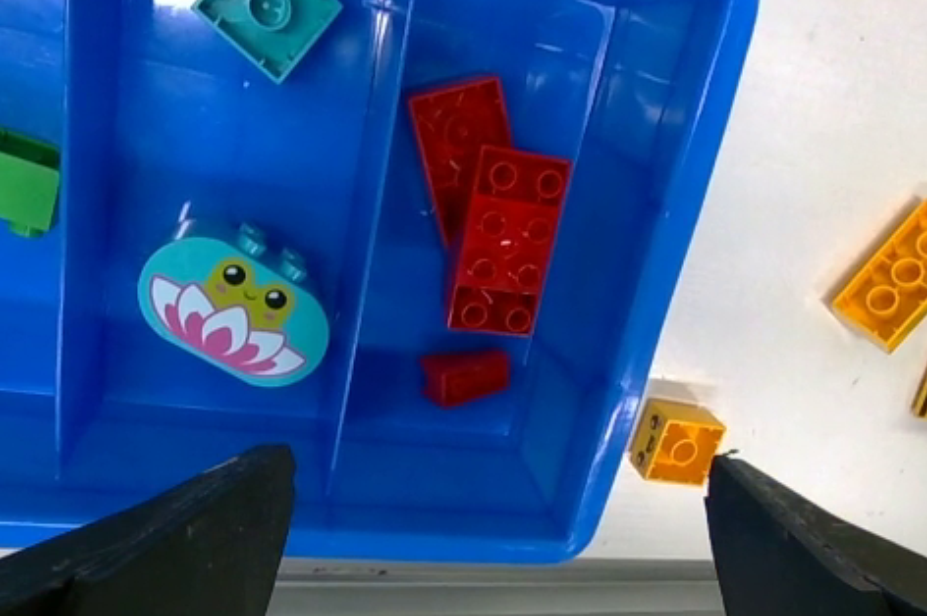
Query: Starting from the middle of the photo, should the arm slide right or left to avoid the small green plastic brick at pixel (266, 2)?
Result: right
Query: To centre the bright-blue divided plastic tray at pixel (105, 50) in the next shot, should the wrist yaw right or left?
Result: left
